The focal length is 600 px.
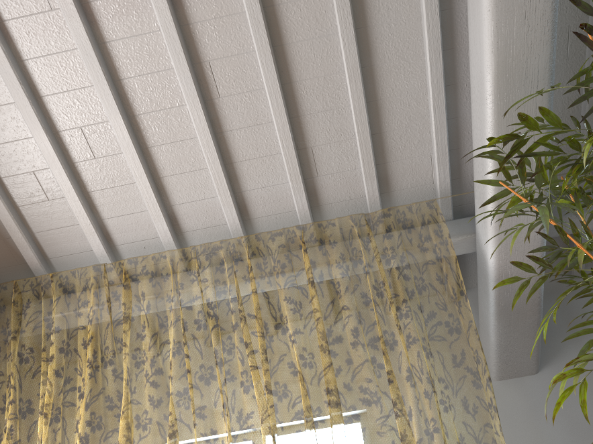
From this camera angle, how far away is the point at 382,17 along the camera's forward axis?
3.00 meters

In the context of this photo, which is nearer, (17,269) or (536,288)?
(536,288)

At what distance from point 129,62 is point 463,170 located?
198cm

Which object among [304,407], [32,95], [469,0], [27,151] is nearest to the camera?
[469,0]

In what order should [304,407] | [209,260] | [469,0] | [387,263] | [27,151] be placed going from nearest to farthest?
[469,0] → [27,151] → [387,263] → [209,260] → [304,407]

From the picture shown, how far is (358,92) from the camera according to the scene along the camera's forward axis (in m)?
3.16

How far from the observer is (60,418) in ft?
33.1

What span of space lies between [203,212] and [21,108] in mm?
1136

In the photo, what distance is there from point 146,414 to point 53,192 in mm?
8973

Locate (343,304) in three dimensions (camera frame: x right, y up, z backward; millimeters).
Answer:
(844, -1488, -10669)

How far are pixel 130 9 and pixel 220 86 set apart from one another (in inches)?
22.7

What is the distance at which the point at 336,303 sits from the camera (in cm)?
1114

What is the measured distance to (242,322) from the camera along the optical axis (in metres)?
17.9

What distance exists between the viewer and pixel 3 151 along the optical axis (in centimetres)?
334

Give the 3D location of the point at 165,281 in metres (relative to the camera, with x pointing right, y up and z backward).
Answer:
(-2.67, -1.21, -12.21)

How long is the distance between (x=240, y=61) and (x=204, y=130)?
0.42m

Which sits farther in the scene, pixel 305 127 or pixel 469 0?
pixel 305 127

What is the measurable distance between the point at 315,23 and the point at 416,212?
7.72 m

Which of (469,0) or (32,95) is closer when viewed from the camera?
(469,0)

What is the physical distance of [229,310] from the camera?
11.9m

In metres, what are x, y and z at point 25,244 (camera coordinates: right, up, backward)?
(-1.64, -0.14, -3.64)

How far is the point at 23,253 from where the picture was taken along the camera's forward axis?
3.68m

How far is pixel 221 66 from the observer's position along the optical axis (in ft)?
10.2
